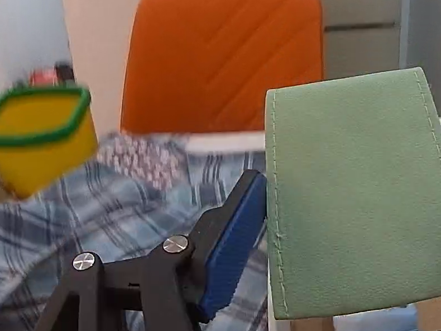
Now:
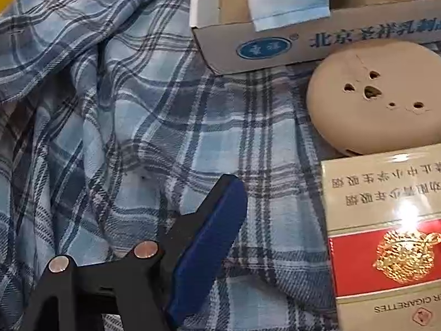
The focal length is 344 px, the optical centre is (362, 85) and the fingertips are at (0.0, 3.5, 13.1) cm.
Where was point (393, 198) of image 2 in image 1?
out of view
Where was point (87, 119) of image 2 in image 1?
out of view
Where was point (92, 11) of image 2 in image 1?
[145, 240]
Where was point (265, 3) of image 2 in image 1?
[352, 327]
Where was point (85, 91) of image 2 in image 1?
out of view
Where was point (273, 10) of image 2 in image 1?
out of view
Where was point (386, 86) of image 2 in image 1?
out of view
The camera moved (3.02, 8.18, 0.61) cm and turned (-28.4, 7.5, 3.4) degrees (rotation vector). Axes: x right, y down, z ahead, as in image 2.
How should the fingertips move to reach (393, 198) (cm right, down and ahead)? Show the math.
Same point in image 1: out of view, so can't triangulate
Depth ≈ 12.7 cm
Right of the camera = (x − centre x) × depth ÷ focal length = (393 − 362) × 12.7 ÷ 344 = 1.1 cm
Down from the camera = (y − centre y) × depth ÷ focal length = (198 − 85) × 12.7 ÷ 344 = 4.2 cm
Offset = (right, down, depth) − fingertips = (1.1, 4.2, 12.7) − (0.0, 3.5, 13.1) = (1.1, 0.7, -0.4) cm
Between the fingers? yes
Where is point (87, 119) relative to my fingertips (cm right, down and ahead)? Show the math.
Same point in image 1: out of view, so can't triangulate
Depth ≈ 14.2 cm
Right of the camera ≈ -15.0 cm
Down from the camera ≈ 1.9 cm
Offset = (right, down, depth) − fingertips = (-15.0, 1.9, 14.2) − (0.0, 3.5, 13.1) = (-15.0, -1.6, 1.1) cm
Between the fingers? no
